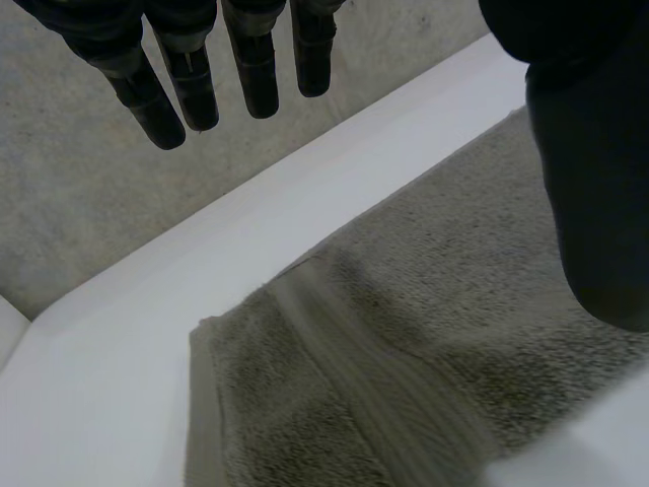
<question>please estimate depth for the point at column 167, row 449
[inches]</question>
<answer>Around 9.5 in.</answer>
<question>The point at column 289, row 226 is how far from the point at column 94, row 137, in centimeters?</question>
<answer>Around 33.7 cm.</answer>
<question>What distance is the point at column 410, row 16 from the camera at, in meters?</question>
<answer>The point at column 410, row 16 sits about 0.662 m away.</answer>
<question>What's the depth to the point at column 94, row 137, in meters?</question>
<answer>Close to 0.547 m.</answer>
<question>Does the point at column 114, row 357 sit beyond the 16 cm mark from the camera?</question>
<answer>Yep</answer>
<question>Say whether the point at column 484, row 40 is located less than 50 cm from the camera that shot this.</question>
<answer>Nope</answer>
